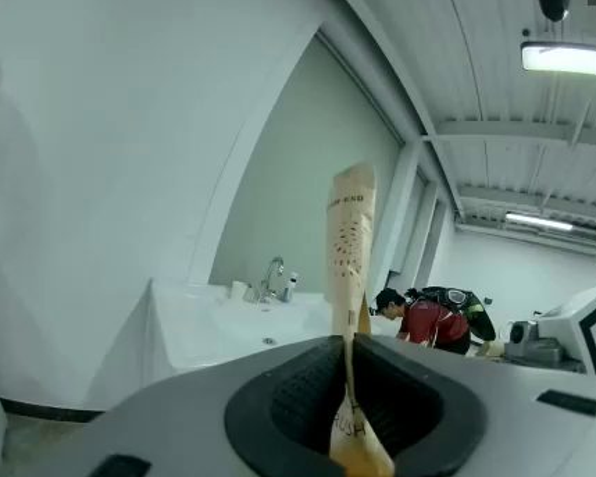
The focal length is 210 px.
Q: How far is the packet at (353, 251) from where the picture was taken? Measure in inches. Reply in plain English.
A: The camera is separated from the packet at (353, 251) by 4.6 in.
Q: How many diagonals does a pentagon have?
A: A pentagon has five diagonals.
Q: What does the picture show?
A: A gripper holds a tan printed paper packet in front of a white sink, with a person in a red top and dark cap bending over in the background.
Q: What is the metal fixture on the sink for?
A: Running water for washing
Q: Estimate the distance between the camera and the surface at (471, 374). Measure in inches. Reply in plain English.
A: Seen from the camera, the surface at (471, 374) lies at a depth of 1.9 in.
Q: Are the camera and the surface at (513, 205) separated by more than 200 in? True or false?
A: False.
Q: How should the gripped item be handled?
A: Gently, without crushing or tearing it
